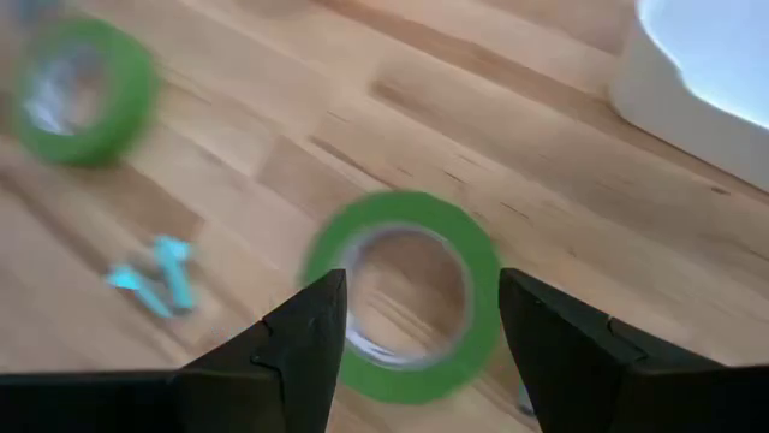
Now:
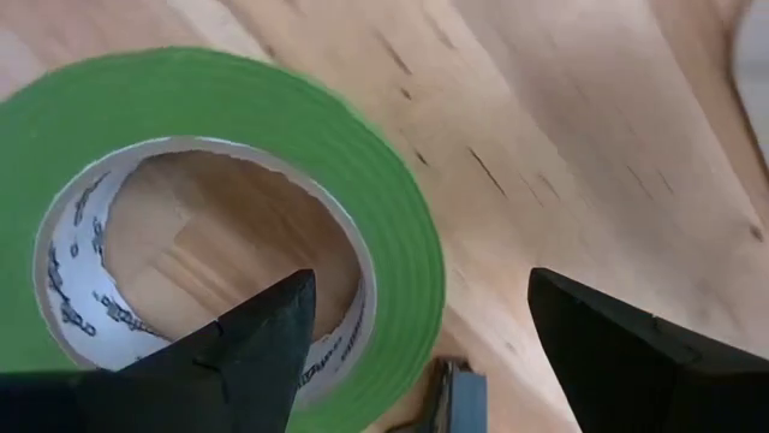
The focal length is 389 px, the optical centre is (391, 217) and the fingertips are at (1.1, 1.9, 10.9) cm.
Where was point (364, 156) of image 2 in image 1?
[444, 213]
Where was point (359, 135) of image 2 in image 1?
[440, 205]
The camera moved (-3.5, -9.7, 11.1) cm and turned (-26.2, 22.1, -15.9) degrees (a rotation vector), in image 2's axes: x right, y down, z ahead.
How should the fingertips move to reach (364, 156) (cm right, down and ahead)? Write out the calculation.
Same point in image 1: (444, 213)
Lens distortion: small
With the camera's turn undone = (444, 213) rotated by (26.2, -22.1, 15.9) degrees = (315, 13)
Parallax in y = 13 − 156 = -143 px
Pixels from centre = 13 − 217 = -204 px
Depth = (focal length × move down − pixels from centre × move ahead) ÷ parallax = (389 × (-9.7) − (-204) × 11.1) ÷ (-143) = (-3773.3 − (-2264.4)) ÷ (-143) = -1508.9 ÷ (-143) = 10.6 cm
Right of the camera = (x − centre x) × depth ÷ focal length = (364 − 391) × 10.6 ÷ 389 = -0.7 cm
Down from the camera = (y − centre y) × depth ÷ focal length = (156 − 217) × 10.6 ÷ 389 = -1.7 cm
Offset = (right, down, depth) − fingertips = (-0.7, -1.7, 10.6) − (1.1, 1.9, 10.9) = (-1.8, -3.6, -0.3) cm
Between the fingers? no
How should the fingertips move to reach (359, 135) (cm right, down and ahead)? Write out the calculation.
Same point in image 1: (440, 205)
Lens distortion: small
With the camera's turn undone = (440, 205) rotated by (26.2, -22.1, 15.9) degrees = (313, 2)
Parallax in y = 2 − 135 = -133 px
Pixels from centre = 2 − 217 = -215 px
Depth = (focal length × move down − pixels from centre × move ahead) ÷ parallax = (389 × (-9.7) − (-215) × 11.1) ÷ (-133) = (-3773.3 − (-2386.5)) ÷ (-133) = -1386.8 ÷ (-133) = 10.4 cm
Right of the camera = (x − centre x) × depth ÷ focal length = (359 − 391) × 10.4 ÷ 389 = -0.9 cm
Down from the camera = (y − centre y) × depth ÷ focal length = (135 − 217) × 10.4 ÷ 389 = -2.2 cm
Offset = (right, down, depth) − fingertips = (-0.9, -2.2, 10.4) − (1.1, 1.9, 10.9) = (-2.0, -4.1, -0.5) cm
Between the fingers? no
